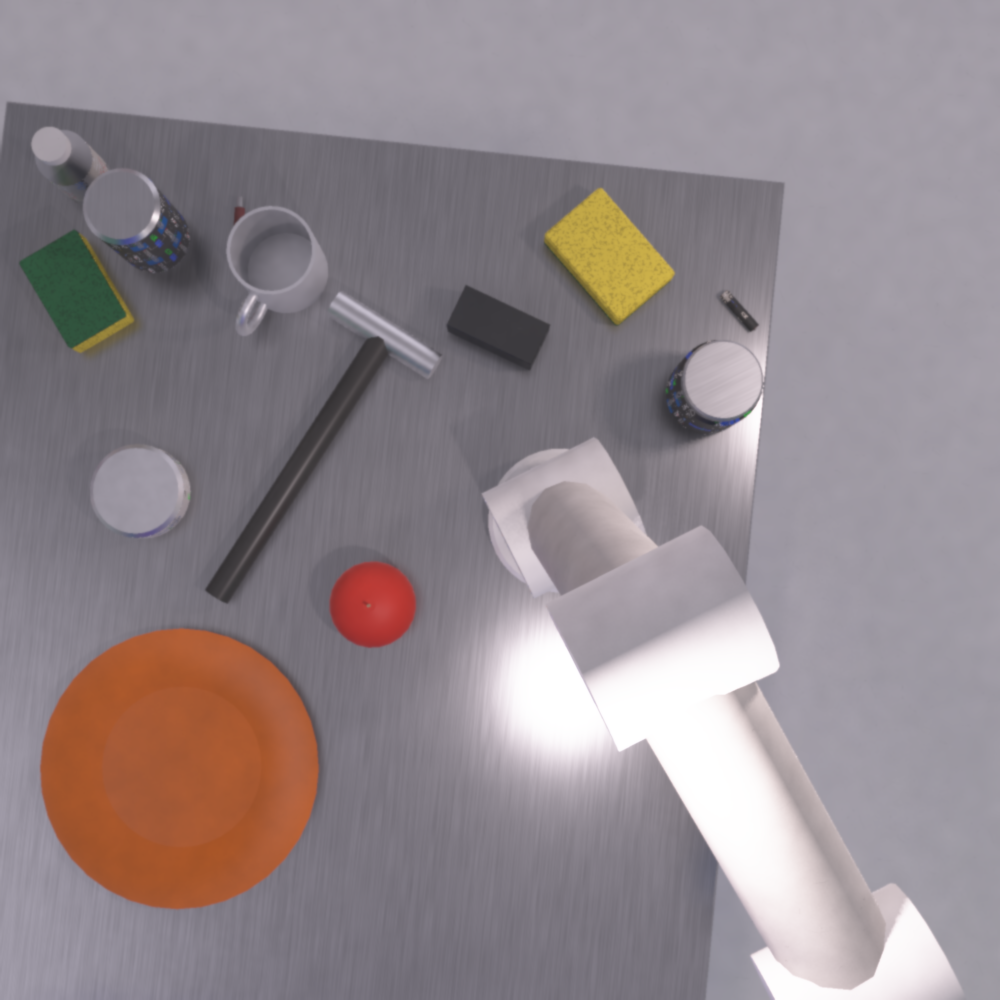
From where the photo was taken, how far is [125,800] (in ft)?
4.222

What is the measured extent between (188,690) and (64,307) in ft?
1.202

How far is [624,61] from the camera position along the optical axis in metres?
2.126

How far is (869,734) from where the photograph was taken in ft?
6.818

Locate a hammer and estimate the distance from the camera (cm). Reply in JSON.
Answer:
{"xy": [323, 430], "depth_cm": 128.2}

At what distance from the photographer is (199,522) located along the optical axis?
4.275ft

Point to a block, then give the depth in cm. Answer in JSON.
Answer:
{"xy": [498, 327], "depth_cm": 127.4}

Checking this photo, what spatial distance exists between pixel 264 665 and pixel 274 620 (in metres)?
0.043

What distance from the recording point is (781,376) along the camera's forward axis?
2.103 meters

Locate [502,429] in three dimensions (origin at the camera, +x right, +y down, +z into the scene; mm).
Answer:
(2, -65, 1308)

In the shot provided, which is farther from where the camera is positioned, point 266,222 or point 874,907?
point 266,222

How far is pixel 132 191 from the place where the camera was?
1194 mm

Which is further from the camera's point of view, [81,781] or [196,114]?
[196,114]

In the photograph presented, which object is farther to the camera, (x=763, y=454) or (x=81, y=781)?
(x=763, y=454)

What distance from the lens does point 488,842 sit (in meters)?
1.290

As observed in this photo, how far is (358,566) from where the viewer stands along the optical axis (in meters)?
1.252

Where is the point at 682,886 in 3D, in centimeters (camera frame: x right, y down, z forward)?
(16.7, 35.3, 128.8)

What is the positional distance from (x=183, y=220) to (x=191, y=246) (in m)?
0.029

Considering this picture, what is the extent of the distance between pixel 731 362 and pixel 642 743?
1.177 ft
